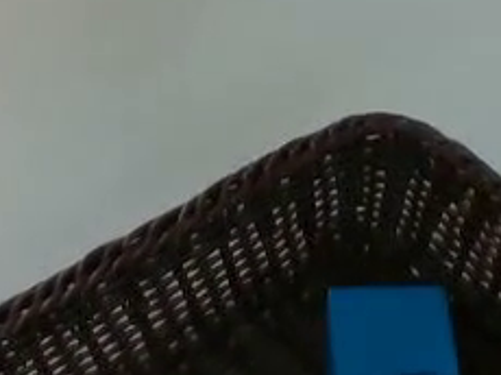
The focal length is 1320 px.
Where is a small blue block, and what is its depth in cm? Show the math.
Location: (395, 367)
Opposite edges: (330, 369), (458, 369)
Apparent size = 458 - 330 = 128 px
Actual size: about 5.2 cm
Distance from the camera = focal length * actual size / apparent size = 1320 * 5.2 / 128 = 53.6 cm
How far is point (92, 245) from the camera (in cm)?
66.8
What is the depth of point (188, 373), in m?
0.603
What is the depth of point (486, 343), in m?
0.620
